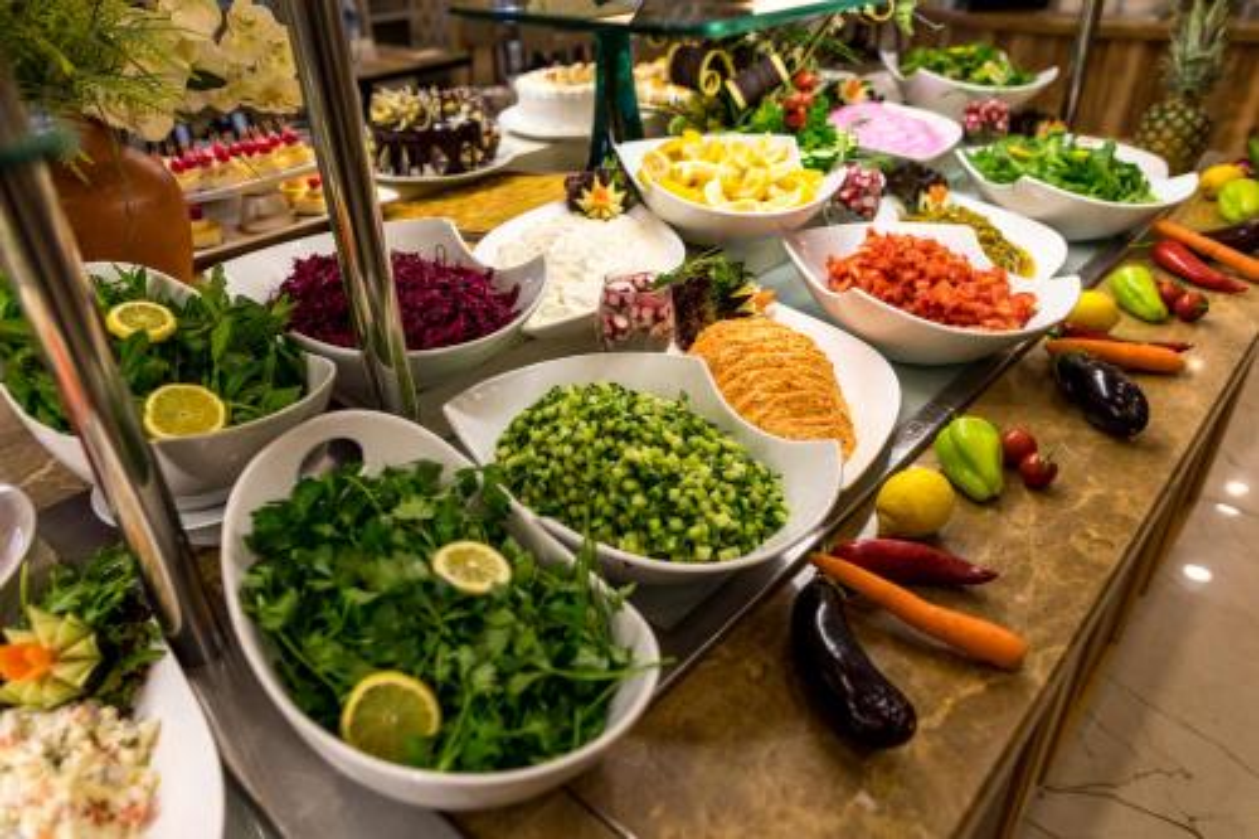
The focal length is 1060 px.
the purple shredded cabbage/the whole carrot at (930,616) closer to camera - The whole carrot.
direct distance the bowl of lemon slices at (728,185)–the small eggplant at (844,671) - 30.6 inches.
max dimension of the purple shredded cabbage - 9.2 inches.
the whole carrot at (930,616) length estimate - 7.0 inches.
